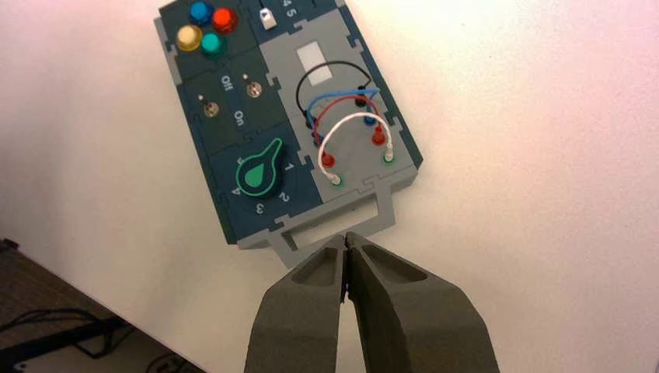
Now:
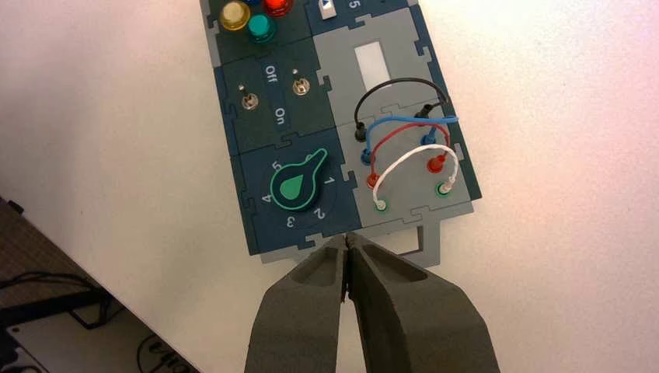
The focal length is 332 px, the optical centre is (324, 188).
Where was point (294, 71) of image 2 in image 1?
[245, 77]
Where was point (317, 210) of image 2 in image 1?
[282, 194]
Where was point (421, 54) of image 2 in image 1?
[354, 46]
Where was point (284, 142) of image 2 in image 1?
[245, 140]
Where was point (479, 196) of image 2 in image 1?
[420, 159]
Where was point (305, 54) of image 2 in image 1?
[254, 61]
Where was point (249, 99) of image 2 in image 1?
[210, 107]
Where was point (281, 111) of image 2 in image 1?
[240, 113]
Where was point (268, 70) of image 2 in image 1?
[224, 80]
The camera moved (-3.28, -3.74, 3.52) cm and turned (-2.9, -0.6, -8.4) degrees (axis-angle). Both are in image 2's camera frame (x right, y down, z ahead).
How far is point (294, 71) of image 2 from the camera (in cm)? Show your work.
In image 1: (245, 77)
Lens distortion: small
With the camera's turn undone = (245, 77) rotated by (2.9, 0.6, 8.4) degrees = (266, 48)
Parallax in x = 266 − 294 = -28 px
Pixels from centre = 266 − 324 = -58 px
Depth = (focal length × move right − pixels from centre × move ahead) / parallax = (332 × (-3.28) − (-58) × 3.52) / (-28) = (-1088.96 − (-204.16)) / (-28) = -884.8 / (-28) = 31.6 cm
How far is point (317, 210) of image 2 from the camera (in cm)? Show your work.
In image 1: (282, 194)
Lens distortion: small
With the camera's turn undone = (282, 194) rotated by (2.9, 0.6, 8.4) degrees = (286, 171)
Parallax in y = 171 − 210 = -39 px
Pixels from centre = 171 − 188 = -17 px
Depth = (focal length × move down − pixels from centre × move ahead) / parallax = (332 × (-3.74) − (-17) × 3.52) / (-39) = (-1241.68 − (-59.84)) / (-39) = -1181.84 / (-39) = 30.3 cm
